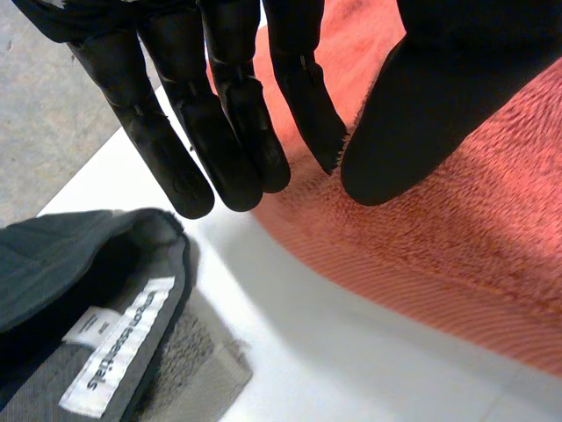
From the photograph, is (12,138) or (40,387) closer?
(40,387)

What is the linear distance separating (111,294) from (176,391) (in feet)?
0.21

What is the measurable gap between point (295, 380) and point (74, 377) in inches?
3.45

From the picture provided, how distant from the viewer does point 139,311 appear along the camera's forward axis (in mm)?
164

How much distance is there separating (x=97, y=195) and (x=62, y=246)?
0.25 meters

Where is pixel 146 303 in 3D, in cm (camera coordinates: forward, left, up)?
(16.7, 6.6, -4.4)

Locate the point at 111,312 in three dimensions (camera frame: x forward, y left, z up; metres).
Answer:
(0.163, 0.081, -0.047)

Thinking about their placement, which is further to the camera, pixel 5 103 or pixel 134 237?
pixel 5 103

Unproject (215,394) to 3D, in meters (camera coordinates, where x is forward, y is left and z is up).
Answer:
(0.131, 0.025, -0.069)

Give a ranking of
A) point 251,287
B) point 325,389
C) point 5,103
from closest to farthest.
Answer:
point 325,389 → point 251,287 → point 5,103

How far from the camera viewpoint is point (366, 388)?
11.1 centimetres

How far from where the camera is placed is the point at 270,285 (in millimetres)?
148

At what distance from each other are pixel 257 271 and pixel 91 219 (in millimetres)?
120

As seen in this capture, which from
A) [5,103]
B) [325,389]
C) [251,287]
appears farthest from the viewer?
[5,103]

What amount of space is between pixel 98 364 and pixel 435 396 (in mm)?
127

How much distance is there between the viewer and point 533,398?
92mm

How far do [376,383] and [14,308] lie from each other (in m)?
0.15

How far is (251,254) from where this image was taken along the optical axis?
0.16 meters

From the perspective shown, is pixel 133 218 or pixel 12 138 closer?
pixel 133 218

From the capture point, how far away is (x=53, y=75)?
44.7 cm

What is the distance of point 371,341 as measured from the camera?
0.386 feet

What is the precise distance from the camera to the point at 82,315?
0.531 feet

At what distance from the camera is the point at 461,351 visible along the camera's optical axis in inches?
4.12
